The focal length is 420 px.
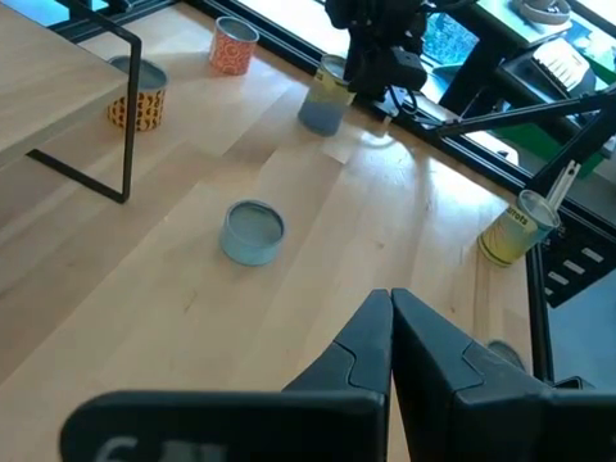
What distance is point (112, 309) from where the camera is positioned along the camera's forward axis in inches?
14.59

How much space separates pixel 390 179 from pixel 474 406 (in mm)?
611

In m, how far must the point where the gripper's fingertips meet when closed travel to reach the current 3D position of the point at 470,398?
0.055

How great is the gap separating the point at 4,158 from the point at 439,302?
0.447m

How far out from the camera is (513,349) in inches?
18.21

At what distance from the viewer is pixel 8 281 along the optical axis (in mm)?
357

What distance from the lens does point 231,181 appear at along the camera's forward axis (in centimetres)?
51.6

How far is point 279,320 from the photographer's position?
16.48 inches

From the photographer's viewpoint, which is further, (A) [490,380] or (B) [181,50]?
(B) [181,50]

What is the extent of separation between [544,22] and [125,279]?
4.074ft

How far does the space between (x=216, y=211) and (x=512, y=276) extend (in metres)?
0.439

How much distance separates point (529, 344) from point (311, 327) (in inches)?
12.23

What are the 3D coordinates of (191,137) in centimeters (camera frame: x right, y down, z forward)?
(-14.5, -11.7, 54.0)

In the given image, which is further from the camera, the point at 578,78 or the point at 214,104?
the point at 578,78

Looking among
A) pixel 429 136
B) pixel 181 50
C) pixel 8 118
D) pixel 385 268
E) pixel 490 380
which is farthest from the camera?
pixel 429 136

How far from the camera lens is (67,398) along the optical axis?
1.044ft

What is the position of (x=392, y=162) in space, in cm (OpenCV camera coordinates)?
(13.8, -11.2, 67.3)

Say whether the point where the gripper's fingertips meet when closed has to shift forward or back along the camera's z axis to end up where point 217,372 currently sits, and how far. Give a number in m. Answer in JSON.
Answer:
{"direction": "forward", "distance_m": 0.258}

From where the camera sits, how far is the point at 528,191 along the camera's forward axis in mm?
577

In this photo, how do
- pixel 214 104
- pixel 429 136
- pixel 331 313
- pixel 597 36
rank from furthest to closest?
pixel 597 36 → pixel 429 136 → pixel 214 104 → pixel 331 313

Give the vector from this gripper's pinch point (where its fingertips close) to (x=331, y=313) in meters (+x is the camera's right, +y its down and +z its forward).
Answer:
(0.006, 0.069, 0.338)

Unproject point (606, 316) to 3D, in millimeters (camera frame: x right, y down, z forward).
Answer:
(1671, 479, 2163)

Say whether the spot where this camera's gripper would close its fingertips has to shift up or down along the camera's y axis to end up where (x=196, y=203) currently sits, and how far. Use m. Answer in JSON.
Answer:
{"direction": "up", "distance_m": 0.051}

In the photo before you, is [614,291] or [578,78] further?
[614,291]

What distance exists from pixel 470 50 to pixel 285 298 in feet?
2.982

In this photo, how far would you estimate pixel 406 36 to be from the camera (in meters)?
0.510

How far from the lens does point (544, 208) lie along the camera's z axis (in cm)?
56.4
